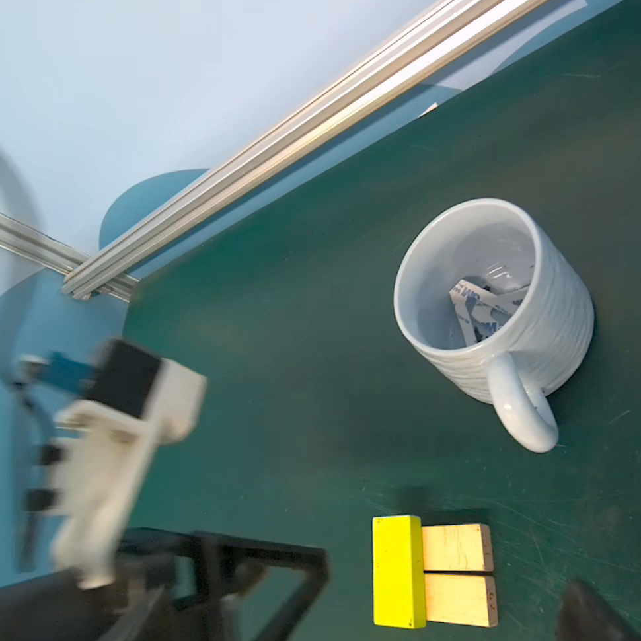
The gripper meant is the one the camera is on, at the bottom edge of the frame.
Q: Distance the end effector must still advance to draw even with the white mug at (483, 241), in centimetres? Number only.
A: 22.6
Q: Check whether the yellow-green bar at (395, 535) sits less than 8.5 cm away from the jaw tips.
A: No
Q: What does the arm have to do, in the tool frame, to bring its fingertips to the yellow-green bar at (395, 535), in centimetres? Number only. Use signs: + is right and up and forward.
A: 3.1, -14.1, 14.8
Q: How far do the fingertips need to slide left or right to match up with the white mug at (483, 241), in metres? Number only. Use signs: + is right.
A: 0.088
